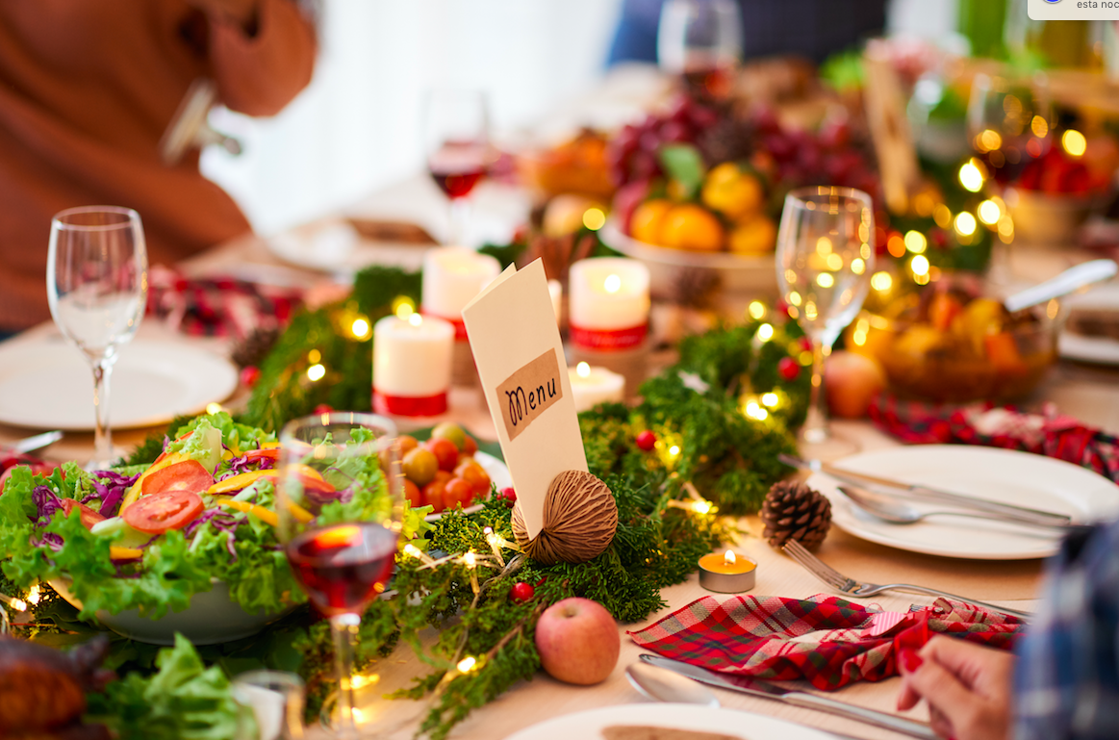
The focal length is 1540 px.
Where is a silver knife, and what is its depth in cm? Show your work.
Position in the image: (791, 698)
Opposite edges: (641, 657), (934, 735)
Size in the image = sqrt((934 - 641)**2 + (735 - 657)**2) = 303 px
Real size ~ 20.5 cm
Depth = focal length * real size / size in the image = 1540 * 20.5 / 303 = 104.2 cm
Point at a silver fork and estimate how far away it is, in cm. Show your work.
Position in the image: (877, 589)
Opposite edges: (784, 553), (1029, 618)
Size in the image = sqrt((1029 - 784)**2 + (618 - 553)**2) = 253 px
Real size ~ 19.9 cm
Depth = focal length * real size / size in the image = 1540 * 19.9 / 253 = 121.1 cm
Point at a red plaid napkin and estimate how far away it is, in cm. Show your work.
Position in the image: (814, 635)
Opposite edges: (636, 642), (1022, 628)
Size in the image = sqrt((1022 - 636)**2 + (642 - 628)**2) = 386 px
Real size ~ 27.6 cm
Depth = focal length * real size / size in the image = 1540 * 27.6 / 386 = 110.1 cm
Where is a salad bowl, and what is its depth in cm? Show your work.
Position in the image: (187, 623)
Opposite edges: (50, 587), (290, 611)
Size in the image = sqrt((290 - 50)**2 + (611 - 587)**2) = 241 px
Real size ~ 16.3 cm
Depth = focal length * real size / size in the image = 1540 * 16.3 / 241 = 104.2 cm
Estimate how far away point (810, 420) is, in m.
1.541
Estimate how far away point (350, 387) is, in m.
1.550
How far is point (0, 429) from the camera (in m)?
1.464
